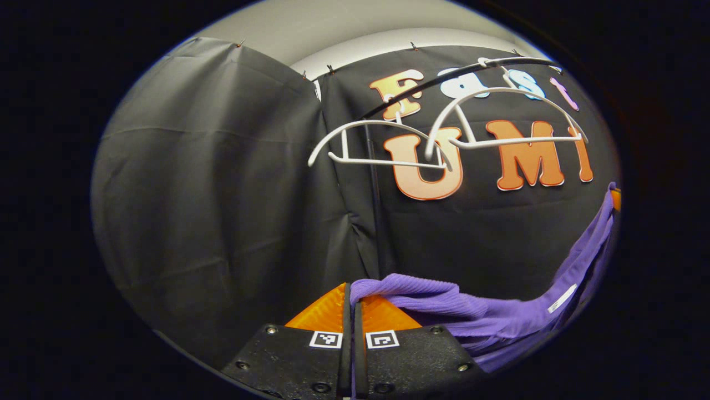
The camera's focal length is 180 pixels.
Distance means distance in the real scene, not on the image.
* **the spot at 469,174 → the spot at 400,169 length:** 0.28 m.
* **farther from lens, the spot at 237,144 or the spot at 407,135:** The spot at 407,135.
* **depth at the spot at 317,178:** 0.76 m.
